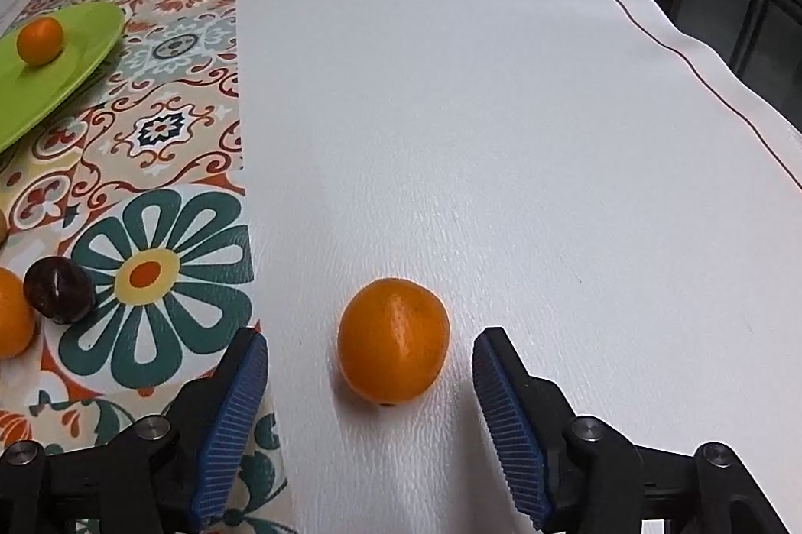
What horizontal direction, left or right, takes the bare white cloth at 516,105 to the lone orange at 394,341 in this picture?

left

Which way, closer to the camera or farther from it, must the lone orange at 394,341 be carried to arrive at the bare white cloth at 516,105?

farther

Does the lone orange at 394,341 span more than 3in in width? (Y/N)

N.

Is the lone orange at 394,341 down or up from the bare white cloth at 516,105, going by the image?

down

